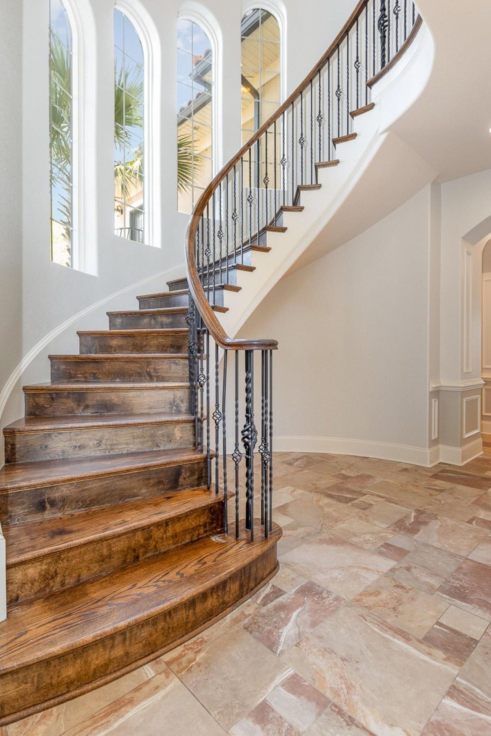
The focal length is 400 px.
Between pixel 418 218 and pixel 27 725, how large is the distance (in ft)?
13.3

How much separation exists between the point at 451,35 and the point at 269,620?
2.84m

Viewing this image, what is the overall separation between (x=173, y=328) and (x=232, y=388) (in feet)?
5.01

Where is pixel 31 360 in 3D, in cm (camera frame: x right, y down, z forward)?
(-135, -5, 254)

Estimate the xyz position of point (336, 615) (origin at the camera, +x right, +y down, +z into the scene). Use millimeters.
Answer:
(366, 994, 1622)

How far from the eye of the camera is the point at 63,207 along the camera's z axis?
3.12 metres

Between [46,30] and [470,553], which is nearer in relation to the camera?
[470,553]

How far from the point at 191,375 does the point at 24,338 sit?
3.63 ft

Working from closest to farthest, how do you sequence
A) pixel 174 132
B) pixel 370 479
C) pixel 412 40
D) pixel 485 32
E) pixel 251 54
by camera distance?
pixel 485 32
pixel 412 40
pixel 370 479
pixel 174 132
pixel 251 54

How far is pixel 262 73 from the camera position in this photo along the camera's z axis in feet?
15.5

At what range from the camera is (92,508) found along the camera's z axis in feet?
5.74

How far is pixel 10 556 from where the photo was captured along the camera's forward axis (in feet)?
4.48

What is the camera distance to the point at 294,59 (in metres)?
4.55

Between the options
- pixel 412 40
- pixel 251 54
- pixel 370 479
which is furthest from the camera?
pixel 251 54

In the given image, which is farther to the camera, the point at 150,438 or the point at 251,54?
the point at 251,54

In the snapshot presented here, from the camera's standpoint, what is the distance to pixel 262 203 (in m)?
4.51

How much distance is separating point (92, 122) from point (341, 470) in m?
3.63

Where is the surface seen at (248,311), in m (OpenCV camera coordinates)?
(0.03, -0.45, 3.18)

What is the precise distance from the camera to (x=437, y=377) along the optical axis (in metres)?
3.71

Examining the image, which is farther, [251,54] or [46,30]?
[251,54]

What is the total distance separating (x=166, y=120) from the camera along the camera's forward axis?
3903mm

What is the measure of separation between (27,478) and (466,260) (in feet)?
12.7

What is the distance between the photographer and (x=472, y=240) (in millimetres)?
3678
